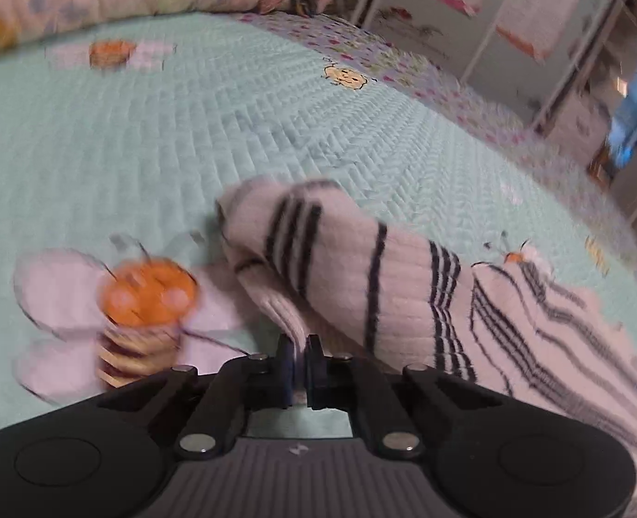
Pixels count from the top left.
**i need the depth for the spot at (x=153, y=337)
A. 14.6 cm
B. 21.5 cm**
A

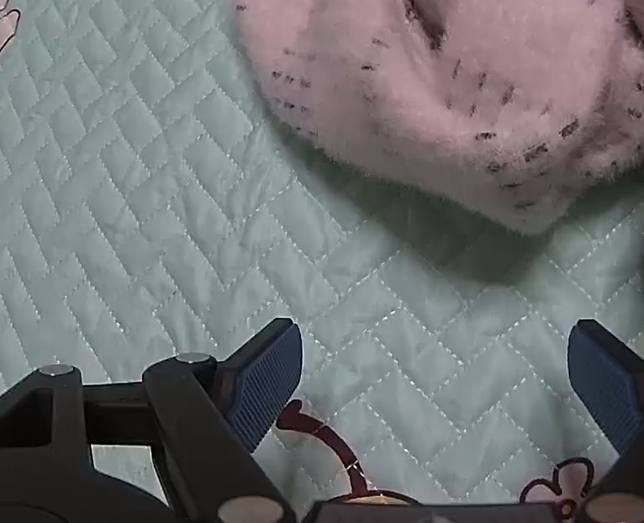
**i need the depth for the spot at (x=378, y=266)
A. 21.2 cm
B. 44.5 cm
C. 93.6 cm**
A

